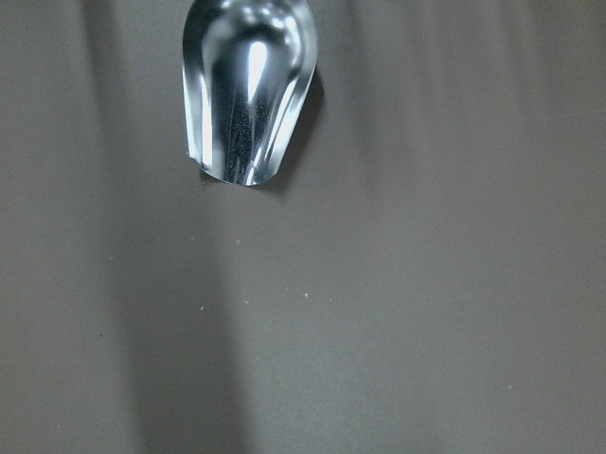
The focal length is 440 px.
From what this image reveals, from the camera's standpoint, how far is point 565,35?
0.346 meters

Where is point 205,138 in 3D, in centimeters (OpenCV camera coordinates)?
(-7.4, -6.5, 32.9)

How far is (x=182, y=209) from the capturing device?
34.8 centimetres

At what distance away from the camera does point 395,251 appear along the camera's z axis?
0.348m

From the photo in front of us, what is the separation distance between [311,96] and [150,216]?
160mm

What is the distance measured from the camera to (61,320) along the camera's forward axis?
348mm

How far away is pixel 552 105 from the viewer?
347 mm

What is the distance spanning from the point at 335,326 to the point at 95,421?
20.7 cm

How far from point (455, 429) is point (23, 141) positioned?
41.5cm

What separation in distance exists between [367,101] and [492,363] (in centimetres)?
23.1

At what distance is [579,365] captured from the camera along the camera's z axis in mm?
349

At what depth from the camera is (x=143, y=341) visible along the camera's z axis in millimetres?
349

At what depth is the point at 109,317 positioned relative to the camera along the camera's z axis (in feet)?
1.144

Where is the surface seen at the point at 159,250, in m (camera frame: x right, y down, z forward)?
(-0.115, 0.020, 0.348)

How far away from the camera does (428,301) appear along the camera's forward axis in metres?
0.348

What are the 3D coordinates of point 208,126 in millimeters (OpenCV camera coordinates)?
(-71, -74, 327)

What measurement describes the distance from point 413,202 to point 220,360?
0.199 metres

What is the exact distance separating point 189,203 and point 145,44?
13.1cm
